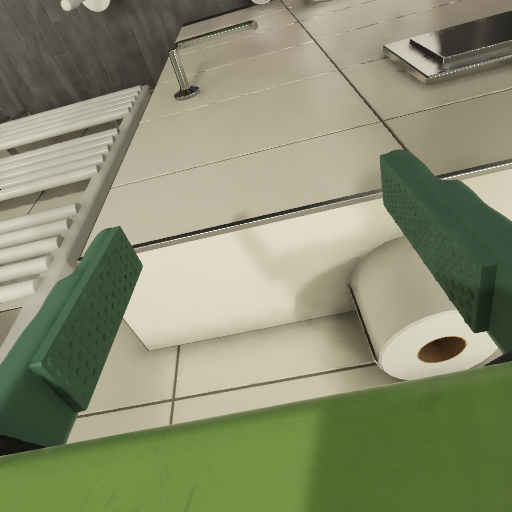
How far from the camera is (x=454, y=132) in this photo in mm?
350

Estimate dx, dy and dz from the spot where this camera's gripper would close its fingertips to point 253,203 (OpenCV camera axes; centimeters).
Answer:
(0.0, -3.4, 19.6)

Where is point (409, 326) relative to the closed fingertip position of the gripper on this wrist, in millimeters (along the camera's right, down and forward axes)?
(124, 73, 139)

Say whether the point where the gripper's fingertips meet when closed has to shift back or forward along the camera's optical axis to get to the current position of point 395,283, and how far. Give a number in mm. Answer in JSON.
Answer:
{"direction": "forward", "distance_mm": 168}

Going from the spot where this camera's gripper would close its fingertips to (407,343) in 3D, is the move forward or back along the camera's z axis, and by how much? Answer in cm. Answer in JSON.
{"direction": "forward", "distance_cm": 15.4}

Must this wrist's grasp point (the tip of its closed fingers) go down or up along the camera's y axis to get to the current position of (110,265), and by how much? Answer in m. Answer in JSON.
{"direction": "down", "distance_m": 0.020}

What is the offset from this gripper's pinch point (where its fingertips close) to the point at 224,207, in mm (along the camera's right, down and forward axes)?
(-29, -31, 202)

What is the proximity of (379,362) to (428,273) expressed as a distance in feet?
0.294

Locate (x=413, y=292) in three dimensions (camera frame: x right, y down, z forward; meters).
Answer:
(0.131, 0.030, 0.298)

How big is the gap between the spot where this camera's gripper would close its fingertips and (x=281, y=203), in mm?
190

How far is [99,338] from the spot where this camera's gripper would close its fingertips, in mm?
71

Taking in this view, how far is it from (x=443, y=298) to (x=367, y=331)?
0.083 metres

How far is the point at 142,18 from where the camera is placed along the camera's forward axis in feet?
3.936

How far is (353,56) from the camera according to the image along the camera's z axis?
0.578m

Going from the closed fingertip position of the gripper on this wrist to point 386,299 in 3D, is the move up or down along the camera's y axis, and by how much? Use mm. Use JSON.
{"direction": "down", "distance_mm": 55}

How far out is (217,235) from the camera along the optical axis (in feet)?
1.076

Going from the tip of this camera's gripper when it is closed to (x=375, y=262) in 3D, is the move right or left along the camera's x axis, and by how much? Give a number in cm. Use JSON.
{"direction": "right", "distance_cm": 11.7}

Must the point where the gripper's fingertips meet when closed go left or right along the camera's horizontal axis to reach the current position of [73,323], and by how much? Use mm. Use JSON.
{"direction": "left", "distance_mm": 51}

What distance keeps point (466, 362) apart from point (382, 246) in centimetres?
12.9

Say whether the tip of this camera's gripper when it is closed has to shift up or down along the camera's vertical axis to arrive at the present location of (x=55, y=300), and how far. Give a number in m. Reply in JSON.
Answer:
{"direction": "down", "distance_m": 0.030}
